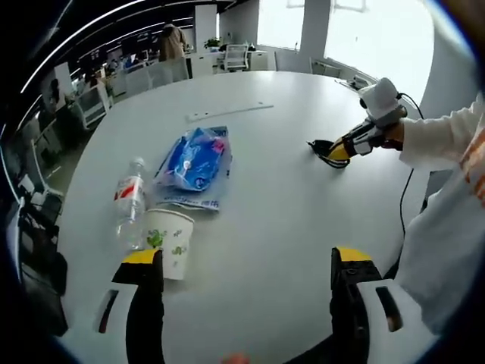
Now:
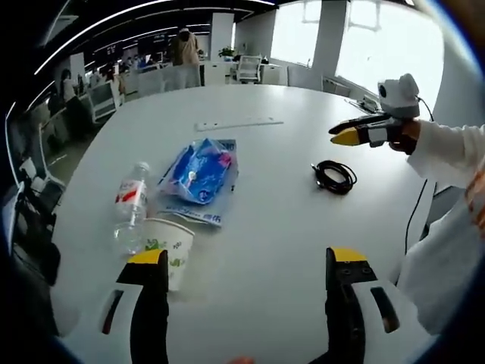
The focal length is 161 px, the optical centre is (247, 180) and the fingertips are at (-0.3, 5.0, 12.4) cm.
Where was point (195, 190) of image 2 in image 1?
[191, 178]
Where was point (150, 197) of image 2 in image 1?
[148, 191]
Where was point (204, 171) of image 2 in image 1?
[199, 158]
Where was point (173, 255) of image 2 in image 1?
[174, 243]
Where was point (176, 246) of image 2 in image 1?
[177, 234]
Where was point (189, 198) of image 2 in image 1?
[185, 186]
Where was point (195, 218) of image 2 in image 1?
[193, 205]
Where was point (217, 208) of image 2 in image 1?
[214, 193]
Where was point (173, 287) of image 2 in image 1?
[177, 276]
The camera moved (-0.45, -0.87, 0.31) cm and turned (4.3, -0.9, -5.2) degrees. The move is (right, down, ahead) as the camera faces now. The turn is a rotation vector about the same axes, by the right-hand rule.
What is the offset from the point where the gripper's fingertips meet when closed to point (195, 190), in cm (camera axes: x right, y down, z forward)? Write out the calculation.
In image 1: (191, 178)
Lens distortion: small
Corrected for the turn = (191, 178) rotated by (-4.3, 0.9, 5.2) degrees = (194, 185)
Shift in y = 185 - 190 = -5 px, too small to triangulate
Depth by eye ≈ 25.6 cm
Right of the camera ≈ -8.5 cm
Down from the camera ≈ 1.8 cm
Offset = (right, down, depth) - fingertips = (-8.5, 1.8, 25.6) - (-0.3, 5.0, 12.4) = (-8.2, -3.2, 13.2) cm
Is that point where the fingertips would close? no
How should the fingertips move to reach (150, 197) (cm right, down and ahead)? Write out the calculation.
In image 1: (148, 191)
Lens distortion: too large to triangulate
Depth by eye ≈ 26.2 cm
Right of the camera ≈ -18.3 cm
Down from the camera ≈ 3.3 cm
Offset = (right, down, depth) - fingertips = (-18.3, 3.3, 26.2) - (-0.3, 5.0, 12.4) = (-18.0, -1.7, 13.8) cm
Is that point where the fingertips would close? no
